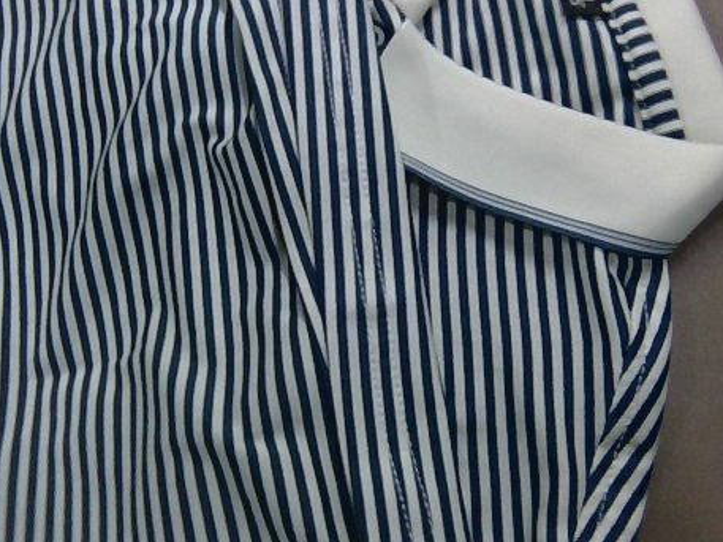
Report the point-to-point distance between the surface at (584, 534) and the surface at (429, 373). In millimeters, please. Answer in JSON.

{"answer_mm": 65}

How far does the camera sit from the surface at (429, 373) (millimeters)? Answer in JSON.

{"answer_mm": 228}

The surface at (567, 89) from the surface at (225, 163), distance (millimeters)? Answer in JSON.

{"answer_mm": 121}

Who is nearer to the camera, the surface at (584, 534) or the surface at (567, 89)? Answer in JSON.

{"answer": "surface at (584, 534)"}

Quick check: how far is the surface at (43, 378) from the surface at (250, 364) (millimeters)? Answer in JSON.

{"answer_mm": 78}

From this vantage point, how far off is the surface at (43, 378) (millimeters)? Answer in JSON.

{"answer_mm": 255}

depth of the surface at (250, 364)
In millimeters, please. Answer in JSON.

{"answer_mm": 238}

